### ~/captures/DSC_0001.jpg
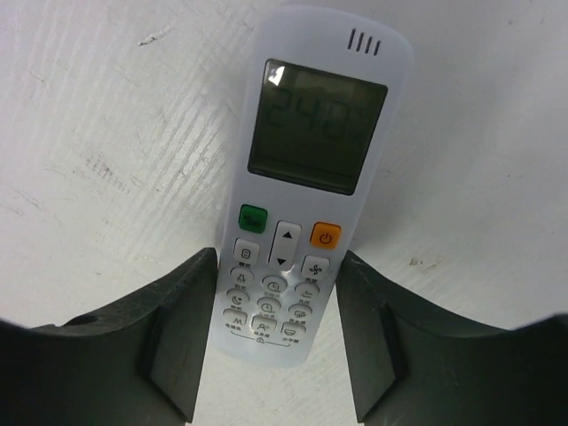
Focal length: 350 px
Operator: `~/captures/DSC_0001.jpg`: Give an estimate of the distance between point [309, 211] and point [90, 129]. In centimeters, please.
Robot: About 9.0 centimetres
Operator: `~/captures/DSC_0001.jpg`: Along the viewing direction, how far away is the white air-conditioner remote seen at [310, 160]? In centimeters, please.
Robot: About 11.3 centimetres
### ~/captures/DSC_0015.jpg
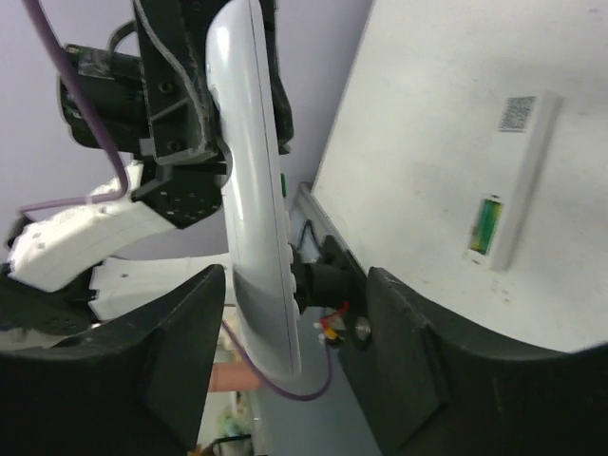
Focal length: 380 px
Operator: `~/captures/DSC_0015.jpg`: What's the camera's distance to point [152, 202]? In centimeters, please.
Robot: About 32.9 centimetres
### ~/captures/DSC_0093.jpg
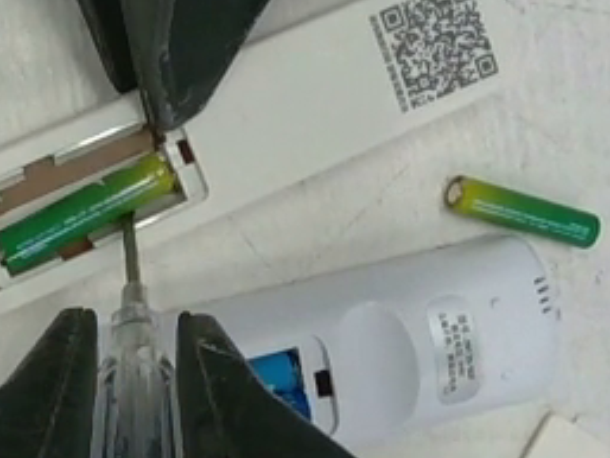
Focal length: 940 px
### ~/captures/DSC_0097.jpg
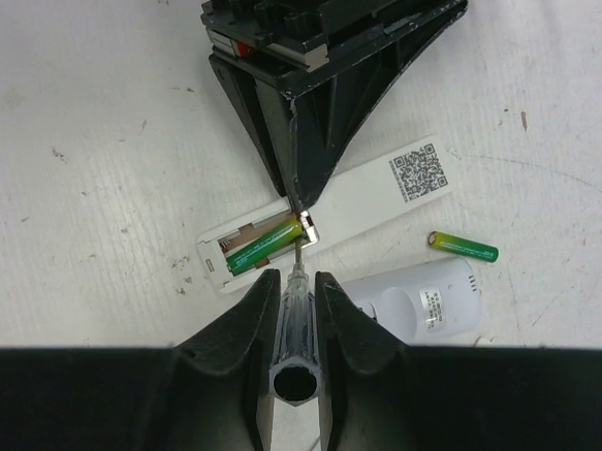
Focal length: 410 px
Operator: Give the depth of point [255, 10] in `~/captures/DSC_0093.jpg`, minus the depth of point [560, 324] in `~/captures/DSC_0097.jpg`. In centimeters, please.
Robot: -6.1 centimetres
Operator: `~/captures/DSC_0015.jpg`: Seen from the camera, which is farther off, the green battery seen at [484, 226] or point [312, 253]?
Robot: Point [312, 253]
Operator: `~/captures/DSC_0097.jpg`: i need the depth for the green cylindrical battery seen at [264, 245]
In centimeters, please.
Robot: About 21.5 centimetres
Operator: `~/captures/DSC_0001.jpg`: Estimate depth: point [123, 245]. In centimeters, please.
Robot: About 15.7 centimetres
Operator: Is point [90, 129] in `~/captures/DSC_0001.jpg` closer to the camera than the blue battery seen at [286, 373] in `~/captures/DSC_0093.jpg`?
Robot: Yep
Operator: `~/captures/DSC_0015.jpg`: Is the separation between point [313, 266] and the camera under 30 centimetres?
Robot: Nope
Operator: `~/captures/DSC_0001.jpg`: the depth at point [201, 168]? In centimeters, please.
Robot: About 13.8 centimetres
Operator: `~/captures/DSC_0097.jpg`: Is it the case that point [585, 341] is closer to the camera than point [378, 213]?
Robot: Nope
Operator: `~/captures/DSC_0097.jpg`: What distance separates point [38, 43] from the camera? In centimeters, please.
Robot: About 22.1 centimetres
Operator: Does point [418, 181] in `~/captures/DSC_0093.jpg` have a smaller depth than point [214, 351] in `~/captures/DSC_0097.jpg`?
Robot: Nope
